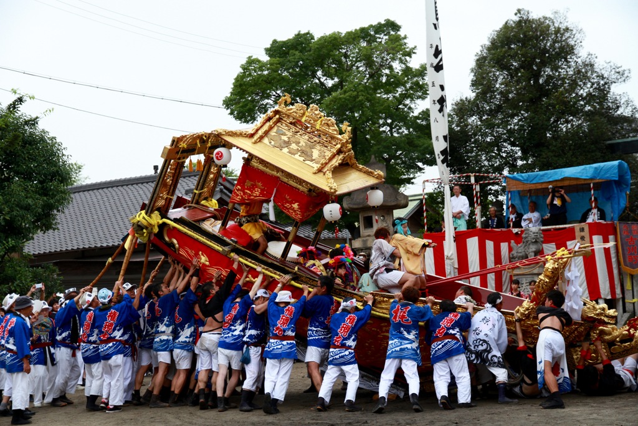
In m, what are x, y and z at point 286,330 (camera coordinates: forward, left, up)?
(8.24, 0.40, -1.45)

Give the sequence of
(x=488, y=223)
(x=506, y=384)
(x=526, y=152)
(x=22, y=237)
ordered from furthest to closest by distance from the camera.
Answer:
(x=526, y=152), (x=488, y=223), (x=22, y=237), (x=506, y=384)

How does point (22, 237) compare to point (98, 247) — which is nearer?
point (22, 237)

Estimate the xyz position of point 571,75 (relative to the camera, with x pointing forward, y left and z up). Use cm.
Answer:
(1883, -710, 386)

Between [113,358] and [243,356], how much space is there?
1.89 meters

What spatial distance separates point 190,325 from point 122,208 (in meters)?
14.9

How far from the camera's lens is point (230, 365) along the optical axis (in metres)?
8.87

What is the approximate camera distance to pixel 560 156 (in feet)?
58.8

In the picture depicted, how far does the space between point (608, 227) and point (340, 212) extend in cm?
630

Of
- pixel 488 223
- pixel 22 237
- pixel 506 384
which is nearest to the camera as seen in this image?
pixel 506 384

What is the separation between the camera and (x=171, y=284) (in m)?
9.70

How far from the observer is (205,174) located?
11234 millimetres

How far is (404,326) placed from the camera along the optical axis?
26.0 feet

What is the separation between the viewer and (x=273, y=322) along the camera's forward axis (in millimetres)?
8281

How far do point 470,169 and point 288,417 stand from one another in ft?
41.2

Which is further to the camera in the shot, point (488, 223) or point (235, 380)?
point (488, 223)

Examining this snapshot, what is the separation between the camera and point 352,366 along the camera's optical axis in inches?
316

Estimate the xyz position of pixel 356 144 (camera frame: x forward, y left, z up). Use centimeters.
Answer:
(1805, -102, 185)

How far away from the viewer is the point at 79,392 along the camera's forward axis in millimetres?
12336

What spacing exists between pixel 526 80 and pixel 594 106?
2.00m

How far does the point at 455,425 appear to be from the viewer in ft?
21.8

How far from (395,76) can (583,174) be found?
642 cm

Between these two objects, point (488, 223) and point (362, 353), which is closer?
point (362, 353)
